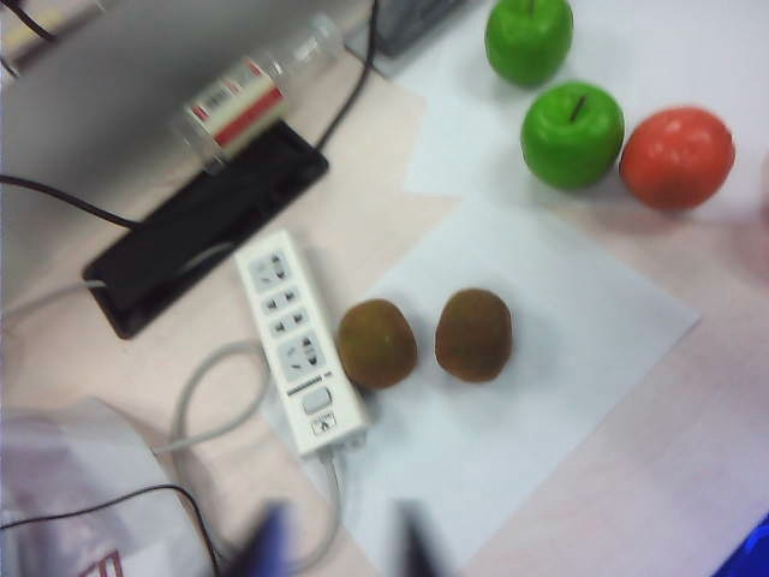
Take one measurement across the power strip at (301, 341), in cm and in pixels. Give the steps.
True size ≈ 5.5 cm
Endpoints: (266, 354), (329, 332)
Apparent size = sqrt((329 - 266)^2 + (354 - 332)^2) = 67 px
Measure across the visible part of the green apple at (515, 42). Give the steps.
True size ≈ 7.4 cm
Endpoints: (486, 42), (570, 42)
Apparent size = 570 - 486 = 84 px
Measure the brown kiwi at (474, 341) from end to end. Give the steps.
True size ≈ 6.9 cm
Endpoints: (474, 289), (474, 381)
Apparent size = 381 - 289 = 92 px
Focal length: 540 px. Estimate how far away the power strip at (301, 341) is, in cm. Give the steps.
Depth = focal length * true size / apparent size = 540 * 5.5 / 67 = 44.3 cm
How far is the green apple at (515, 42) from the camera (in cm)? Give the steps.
Depth = focal length * true size / apparent size = 540 * 7.4 / 84 = 47.6 cm
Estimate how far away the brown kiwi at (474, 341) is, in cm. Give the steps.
Depth = focal length * true size / apparent size = 540 * 6.9 / 92 = 40.5 cm
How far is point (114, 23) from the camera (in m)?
0.480
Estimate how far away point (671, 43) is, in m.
0.518
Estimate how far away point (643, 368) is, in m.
0.404
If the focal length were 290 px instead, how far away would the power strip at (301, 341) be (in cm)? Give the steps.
Depth = focal length * true size / apparent size = 290 * 5.5 / 67 = 23.8 cm
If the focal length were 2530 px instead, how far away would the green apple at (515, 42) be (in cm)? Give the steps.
Depth = focal length * true size / apparent size = 2530 * 7.4 / 84 = 222.9 cm
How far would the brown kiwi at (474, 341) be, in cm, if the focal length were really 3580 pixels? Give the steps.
Depth = focal length * true size / apparent size = 3580 * 6.9 / 92 = 268.5 cm
